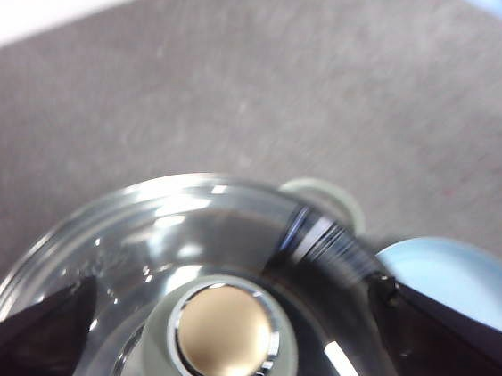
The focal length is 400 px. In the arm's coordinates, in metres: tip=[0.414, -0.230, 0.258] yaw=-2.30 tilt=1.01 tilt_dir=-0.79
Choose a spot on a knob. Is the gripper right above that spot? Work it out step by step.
Knob: pixel (220, 347)
Spot straight below the gripper: (226, 335)
Offset right in the image ≈ -0.002 m
Offset up in the image ≈ -0.004 m
Image right, in the arm's axes = (cos(yaw), sin(yaw)) = (cos(-2.30), sin(-2.30)) = (-0.666, -0.746)
Image up, in the arm's axes = (-sin(yaw), cos(yaw)) = (0.746, -0.666)
Move = offset right × image right + offset up × image up = -0.002 × (-0.666, -0.746) + (-0.004) × (0.746, -0.666) = (-0.002, 0.004) m
Goal = tip + move = (0.414, -0.230) + (-0.002, 0.004) = (0.412, -0.226) m
Length of the move = √((-0.002)² + 0.004²) = 0.004 m
Lined up (within 0.02 m)? 0.004 < 0.02, so yes
